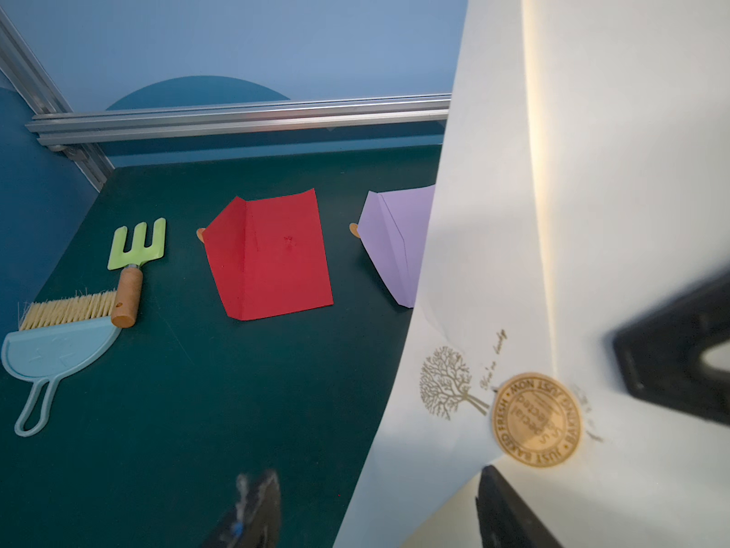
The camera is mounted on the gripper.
farthest of the spot at column 329, row 239 and the spot at column 198, row 91 = The spot at column 198, row 91
the spot at column 390, row 81 distance from viewpoint = 53 centimetres
proximity winner the spot at column 512, row 39 vs the spot at column 683, row 147 = The spot at column 683, row 147
depth at the spot at column 88, row 176 = 55 centimetres
distance between the spot at column 198, row 91 and the spot at column 88, row 176 = 23 centimetres
distance from camera to the spot at column 102, row 50 = 47 centimetres
